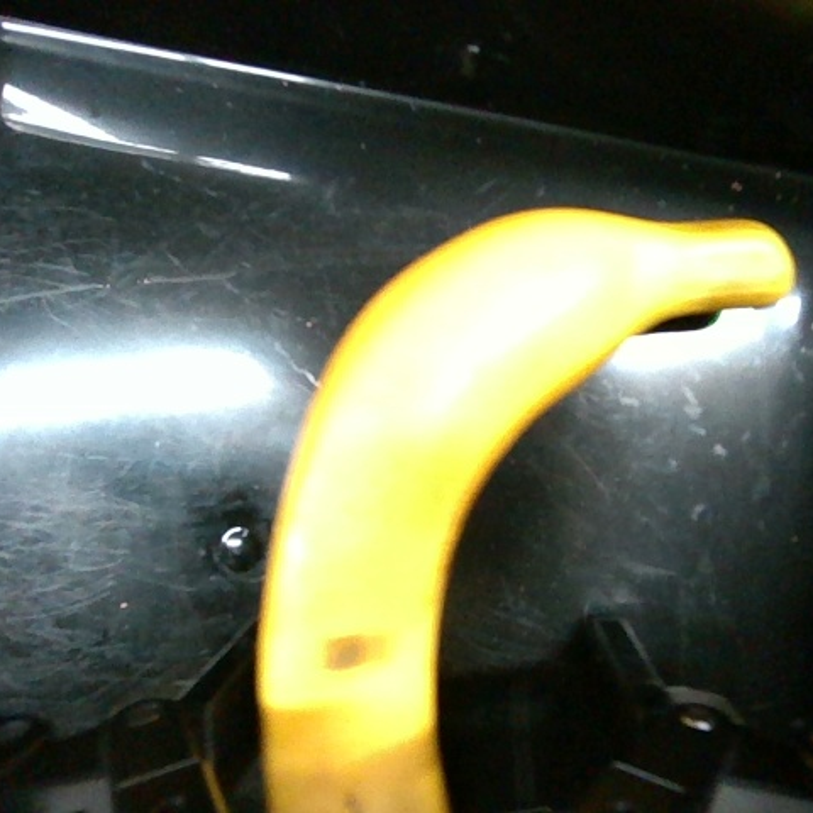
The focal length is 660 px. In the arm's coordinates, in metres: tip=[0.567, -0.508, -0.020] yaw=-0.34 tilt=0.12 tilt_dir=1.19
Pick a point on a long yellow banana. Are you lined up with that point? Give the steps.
Long yellow banana: pixel (508, 314)
Where the gripper would land: (441, 661)
Error right in the image ~ 0.017 m
Error up in the image ~ 0.079 m
Image right, in the arm's axes = (cos(yaw), sin(yaw)) = (cos(-0.34), sin(-0.34)) = (0.943, -0.333)
Image up, in the arm's axes = (-sin(yaw), cos(yaw)) = (0.333, 0.943)
Move = error right * image right + error up * image up = 0.017 * (0.943, -0.333) + 0.079 * (0.333, 0.943) = (0.042, 0.069) m
New position = tip + move = (0.567, -0.508) + (0.042, 0.069) = (0.609, -0.439) m
Distance to move = sqrt(0.042**2 + 0.069**2) = 0.081 m
Lined up (within 0.02 m)? 0.081 >= 0.02, so no
